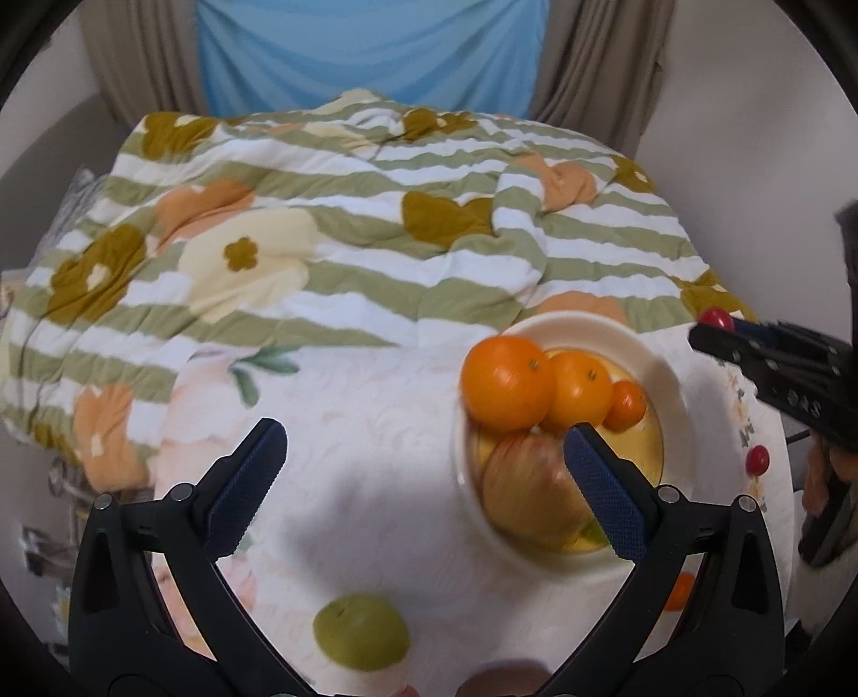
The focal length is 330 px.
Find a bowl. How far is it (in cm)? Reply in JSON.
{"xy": [591, 332], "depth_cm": 24.8}
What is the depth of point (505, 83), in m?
1.04
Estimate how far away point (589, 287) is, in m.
0.54
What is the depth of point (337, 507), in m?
0.19
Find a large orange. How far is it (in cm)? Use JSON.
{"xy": [508, 376], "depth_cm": 16.9}
